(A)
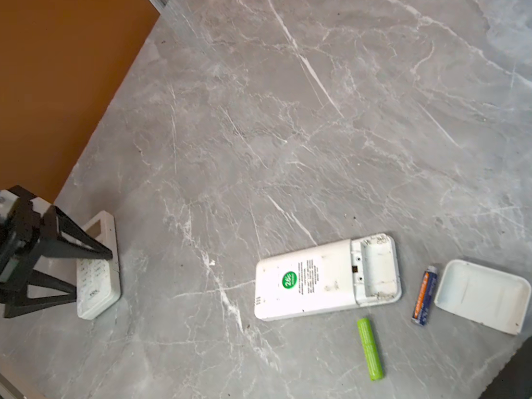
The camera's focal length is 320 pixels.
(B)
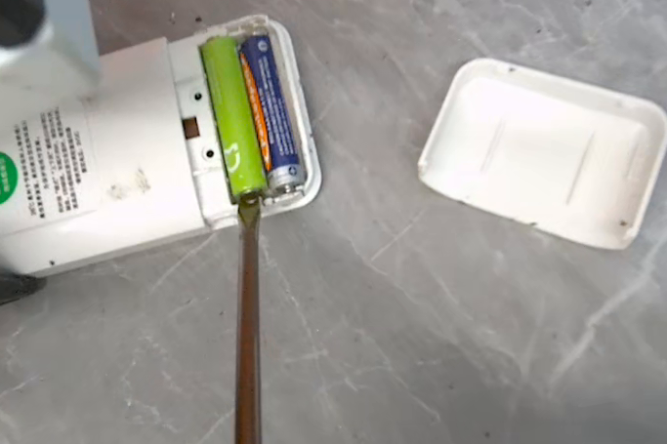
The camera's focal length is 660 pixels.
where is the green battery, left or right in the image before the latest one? right
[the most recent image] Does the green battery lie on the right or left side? left
